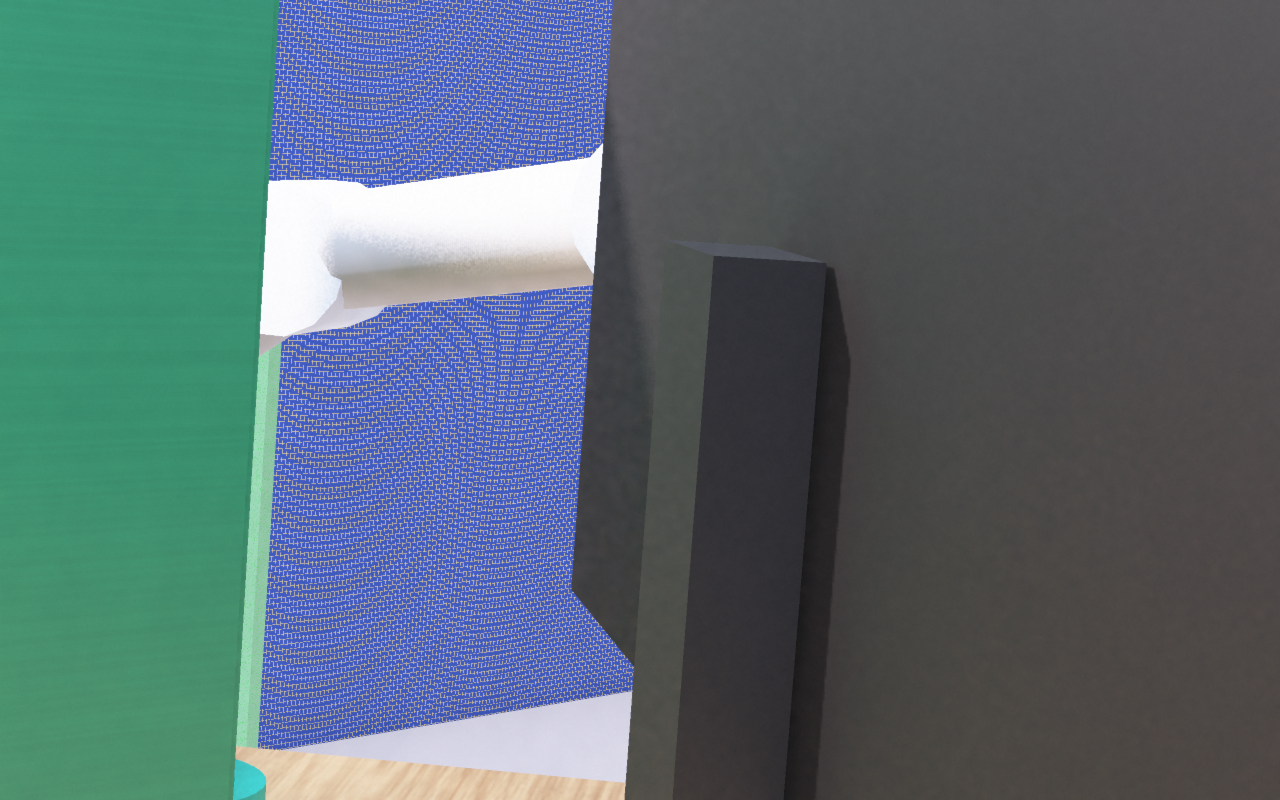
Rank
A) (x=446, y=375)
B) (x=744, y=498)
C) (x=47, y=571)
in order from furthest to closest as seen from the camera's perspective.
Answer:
1. (x=446, y=375)
2. (x=47, y=571)
3. (x=744, y=498)

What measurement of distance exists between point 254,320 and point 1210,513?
61.0 cm

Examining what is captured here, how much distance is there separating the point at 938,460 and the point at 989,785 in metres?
0.067

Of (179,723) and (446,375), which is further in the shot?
(446,375)

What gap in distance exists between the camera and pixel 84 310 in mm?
900

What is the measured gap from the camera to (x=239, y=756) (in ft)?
4.104

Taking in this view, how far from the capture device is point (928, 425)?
20.16 inches

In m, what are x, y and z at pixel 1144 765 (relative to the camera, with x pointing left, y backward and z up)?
(-0.073, -0.396, -0.053)

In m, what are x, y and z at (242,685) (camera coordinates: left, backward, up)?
(0.498, -3.410, -0.358)

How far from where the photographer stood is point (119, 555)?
92.2 cm

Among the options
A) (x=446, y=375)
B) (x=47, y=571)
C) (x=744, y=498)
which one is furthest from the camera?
(x=446, y=375)

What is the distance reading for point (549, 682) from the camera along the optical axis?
511.7 cm

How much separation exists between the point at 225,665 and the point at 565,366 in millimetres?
4084

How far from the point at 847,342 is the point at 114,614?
0.423m

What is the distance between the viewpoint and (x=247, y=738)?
3421 millimetres

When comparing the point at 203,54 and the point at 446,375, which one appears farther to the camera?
the point at 446,375

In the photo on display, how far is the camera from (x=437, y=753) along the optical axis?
15.382ft

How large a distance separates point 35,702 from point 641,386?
0.251 m

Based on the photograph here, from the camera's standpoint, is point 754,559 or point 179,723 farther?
point 179,723

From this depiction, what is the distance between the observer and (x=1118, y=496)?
16.24 inches

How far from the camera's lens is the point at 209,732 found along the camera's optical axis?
3.139 feet

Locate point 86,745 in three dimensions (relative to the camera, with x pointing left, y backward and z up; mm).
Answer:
(188, -923, -117)

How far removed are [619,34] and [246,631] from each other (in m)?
2.611
